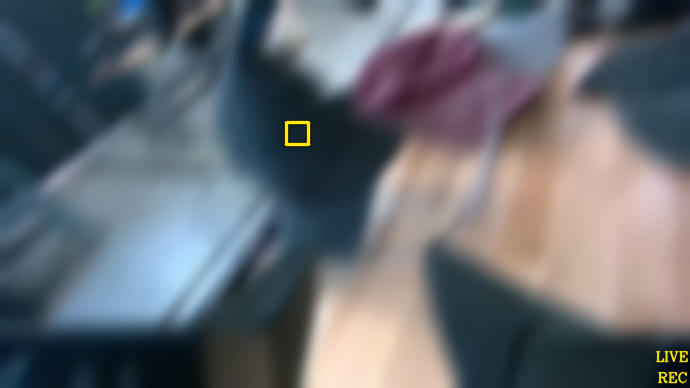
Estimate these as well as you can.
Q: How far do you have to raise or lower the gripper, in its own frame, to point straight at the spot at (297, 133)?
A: 0.015m up
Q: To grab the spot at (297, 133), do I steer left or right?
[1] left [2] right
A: 1
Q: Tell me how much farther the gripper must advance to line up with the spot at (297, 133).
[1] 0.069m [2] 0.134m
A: 2
